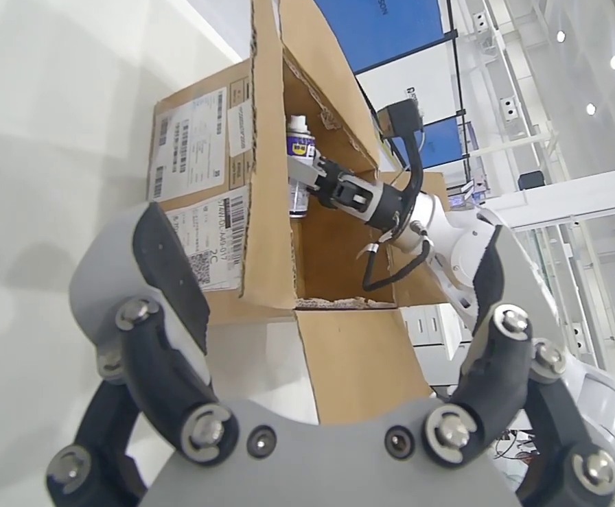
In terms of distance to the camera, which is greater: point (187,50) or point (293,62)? Point (187,50).
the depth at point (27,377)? Looks like 232 mm.
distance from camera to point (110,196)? It's roughly 297 mm from the lens.
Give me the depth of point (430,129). I'd estimate 4038 mm.
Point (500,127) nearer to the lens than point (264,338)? no
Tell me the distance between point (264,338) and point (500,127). About 7461 mm, straight-line.
